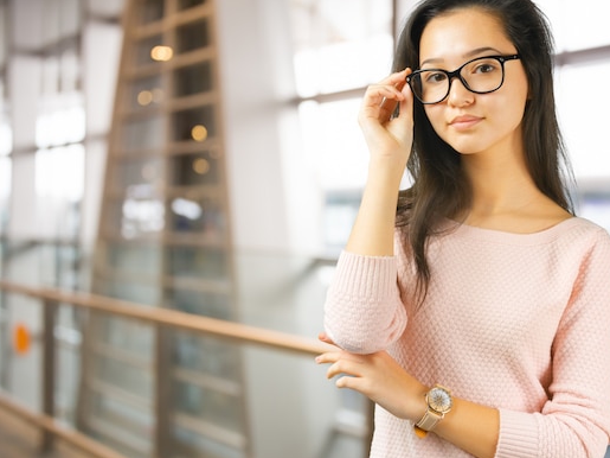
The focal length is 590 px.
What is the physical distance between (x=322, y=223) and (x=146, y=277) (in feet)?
5.25

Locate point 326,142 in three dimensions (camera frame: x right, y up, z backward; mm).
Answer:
(128, 514, -3555)

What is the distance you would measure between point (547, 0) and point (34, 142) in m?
5.29

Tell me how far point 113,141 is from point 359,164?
81.4 inches

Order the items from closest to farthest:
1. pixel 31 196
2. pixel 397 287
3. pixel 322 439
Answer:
pixel 397 287 → pixel 322 439 → pixel 31 196

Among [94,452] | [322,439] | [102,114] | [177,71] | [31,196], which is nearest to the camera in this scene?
[94,452]

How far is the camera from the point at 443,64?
0.80 meters

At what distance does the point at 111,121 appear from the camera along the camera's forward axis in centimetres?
449

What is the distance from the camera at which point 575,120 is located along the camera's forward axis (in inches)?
99.7

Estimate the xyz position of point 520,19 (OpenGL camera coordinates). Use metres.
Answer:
(0.29, 0.28, -0.80)

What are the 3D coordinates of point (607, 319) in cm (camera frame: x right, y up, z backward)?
(39, -12, -76)

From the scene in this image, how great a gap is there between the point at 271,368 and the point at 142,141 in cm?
199

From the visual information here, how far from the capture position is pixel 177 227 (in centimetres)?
438

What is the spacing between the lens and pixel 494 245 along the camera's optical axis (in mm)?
829

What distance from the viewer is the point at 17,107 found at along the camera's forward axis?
6.23 m

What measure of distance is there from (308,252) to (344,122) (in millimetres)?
844

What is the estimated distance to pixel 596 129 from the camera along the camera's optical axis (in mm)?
2538

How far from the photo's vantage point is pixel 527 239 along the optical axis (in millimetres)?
814

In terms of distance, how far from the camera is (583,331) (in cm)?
76

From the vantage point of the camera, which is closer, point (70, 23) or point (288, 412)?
point (288, 412)

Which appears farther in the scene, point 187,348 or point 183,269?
point 183,269

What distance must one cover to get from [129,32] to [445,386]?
424 cm

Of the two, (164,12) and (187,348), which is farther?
(164,12)
